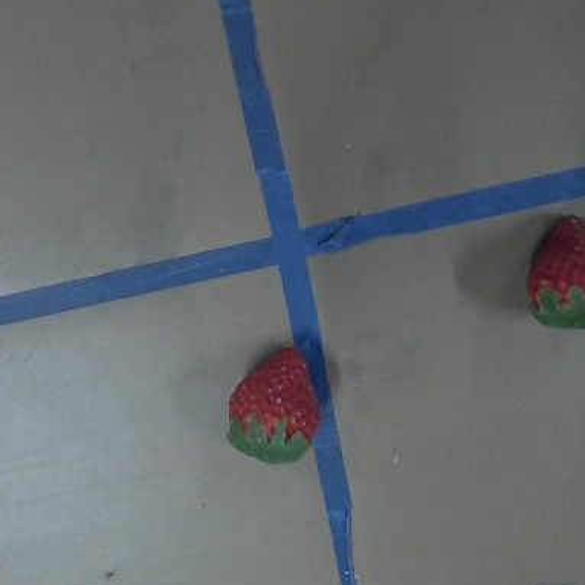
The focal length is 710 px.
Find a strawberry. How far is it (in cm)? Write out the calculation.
Position in the image: (275, 414)
Opposite edges: (274, 353), (274, 462)
Span in pixels = 462 − 353 = 109 px
Actual span ≈ 3.7 cm
Distance = focal length × actual span ÷ span in pixels = 710 × 3.7 ÷ 109 = 24.1 cm
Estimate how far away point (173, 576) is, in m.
0.276
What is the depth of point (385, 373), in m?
0.256
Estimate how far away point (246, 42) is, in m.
0.227
